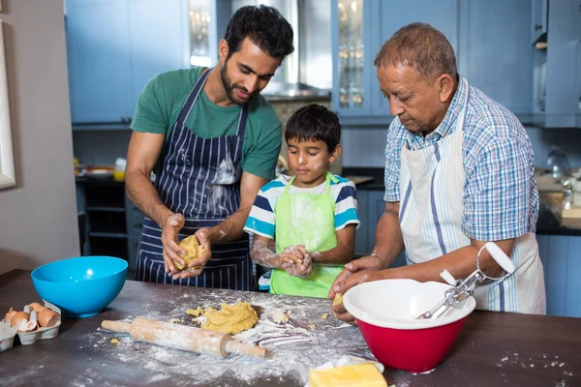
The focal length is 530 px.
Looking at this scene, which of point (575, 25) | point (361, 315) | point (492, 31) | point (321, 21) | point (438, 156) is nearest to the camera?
point (361, 315)

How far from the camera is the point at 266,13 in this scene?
178 centimetres

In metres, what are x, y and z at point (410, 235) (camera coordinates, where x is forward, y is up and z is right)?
(1.59, -0.13, 0.36)

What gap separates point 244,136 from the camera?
202 cm

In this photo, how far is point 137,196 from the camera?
1.88 meters

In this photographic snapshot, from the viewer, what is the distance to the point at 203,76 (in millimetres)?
2018

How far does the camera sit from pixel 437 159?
145cm

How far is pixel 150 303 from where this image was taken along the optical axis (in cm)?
146

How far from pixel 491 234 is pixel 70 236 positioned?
1.63 metres

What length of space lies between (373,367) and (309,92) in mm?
3440

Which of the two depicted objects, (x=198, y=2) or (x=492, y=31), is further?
(x=198, y=2)

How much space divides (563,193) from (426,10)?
64.0 inches

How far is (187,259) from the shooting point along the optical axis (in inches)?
62.0

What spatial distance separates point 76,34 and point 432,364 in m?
5.07

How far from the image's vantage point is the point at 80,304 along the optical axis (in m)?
1.34

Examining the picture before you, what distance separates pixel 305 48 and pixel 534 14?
1781 mm

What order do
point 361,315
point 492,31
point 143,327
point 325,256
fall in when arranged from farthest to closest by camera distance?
point 492,31 → point 325,256 → point 143,327 → point 361,315

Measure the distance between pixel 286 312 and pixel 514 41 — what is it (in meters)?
3.04

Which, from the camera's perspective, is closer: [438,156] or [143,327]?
[143,327]

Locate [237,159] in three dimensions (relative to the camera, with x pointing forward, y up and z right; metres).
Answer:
(2.03, 0.13, -0.20)

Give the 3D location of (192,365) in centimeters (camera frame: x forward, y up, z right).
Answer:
(109, -36, -20)

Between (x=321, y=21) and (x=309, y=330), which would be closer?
(x=309, y=330)

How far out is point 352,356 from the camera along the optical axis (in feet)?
3.59
